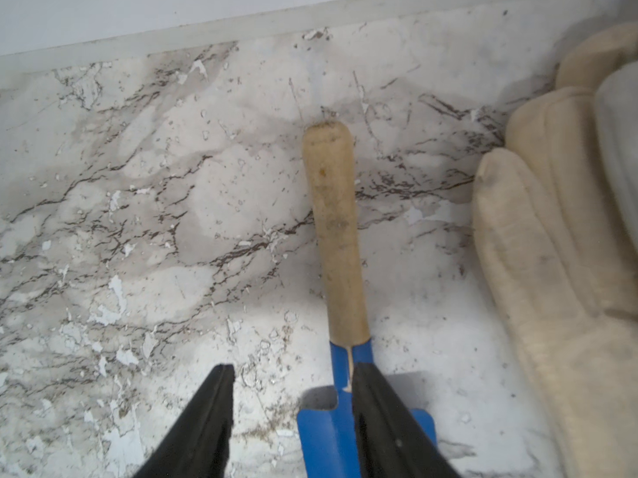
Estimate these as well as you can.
Gripper needs to go left or right to reach the shovel located at column 325, row 427? Reply in plain English.
I'd say right.
Looking at the wrist camera feed, what's the up/down separation between the shovel located at column 325, row 427 and the gripper's pointing line? Report lengths in inches. Reply in plain English.
Estimate: 2.0 inches down.
What forward advance puts the fingertips level with the shovel located at column 325, row 427? Report lengths in inches. Reply in plain English.
The shovel located at column 325, row 427 is 0.6 inches ahead.
